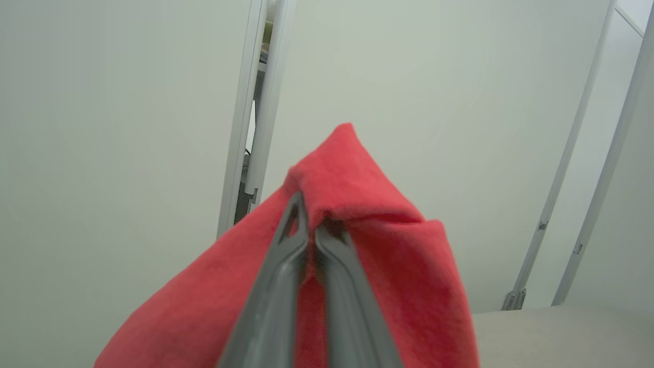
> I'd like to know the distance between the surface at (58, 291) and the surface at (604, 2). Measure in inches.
65.7 inches
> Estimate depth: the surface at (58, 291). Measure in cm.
47.2 centimeters
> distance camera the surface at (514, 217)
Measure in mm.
1036 millimeters
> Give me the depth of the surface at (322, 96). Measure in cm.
59.9 centimeters
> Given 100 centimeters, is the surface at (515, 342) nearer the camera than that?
yes
